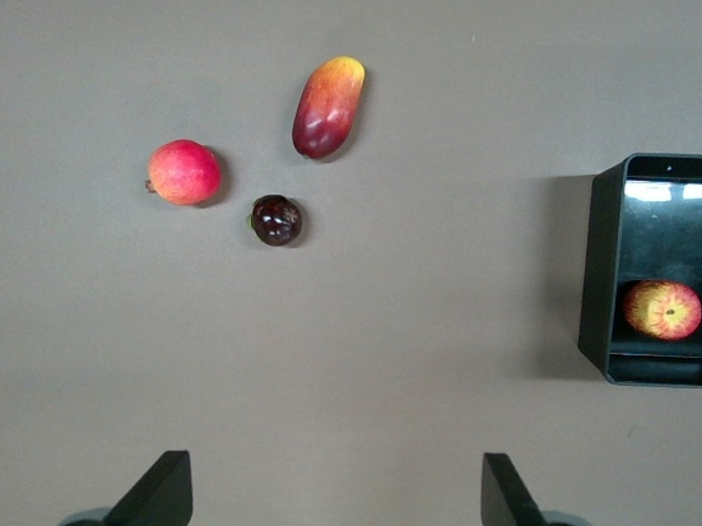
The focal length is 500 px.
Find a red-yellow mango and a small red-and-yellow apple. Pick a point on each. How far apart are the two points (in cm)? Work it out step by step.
Red-yellow mango: pixel (328, 107), depth ≈ 54.4 cm
Small red-and-yellow apple: pixel (661, 308), depth ≈ 54.2 cm
Offset across the image ≈ 43.1 cm
Depth offset = 54.4 - 54.2 = 0.2 cm
Straight-line distance = sqrt(offset across the image^2 + depth offset^2) = sqrt(43.1^2 + 0.2^2) = 43.1 cm
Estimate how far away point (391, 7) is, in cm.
58.1
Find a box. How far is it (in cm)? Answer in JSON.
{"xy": [661, 222], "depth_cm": 59.4}
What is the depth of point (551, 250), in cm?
60.7
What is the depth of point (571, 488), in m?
0.640
